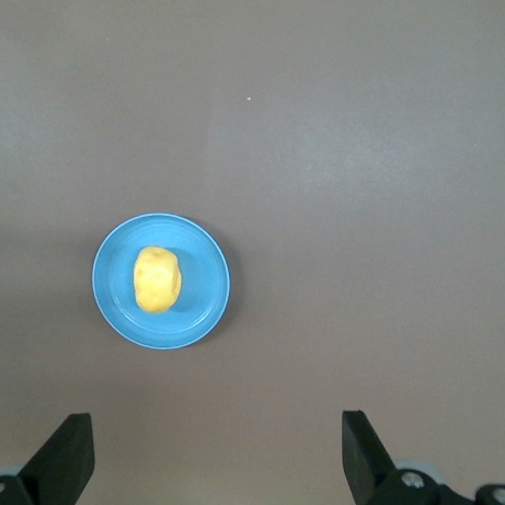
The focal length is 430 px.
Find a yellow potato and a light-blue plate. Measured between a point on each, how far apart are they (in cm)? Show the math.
Yellow potato: pixel (157, 271), depth ≈ 56.1 cm
Light-blue plate: pixel (197, 309), depth ≈ 61.9 cm
Gap across the image ≈ 7.4 cm
Depth gap = 61.9 - 56.1 = 5.8 cm
Straight-line distance = sqrt(gap across the image^2 + depth gap^2) = sqrt(7.4^2 + 5.8^2) = 9.4 cm
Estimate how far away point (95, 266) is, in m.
0.608
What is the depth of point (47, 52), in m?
0.581
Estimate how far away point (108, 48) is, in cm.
57.5
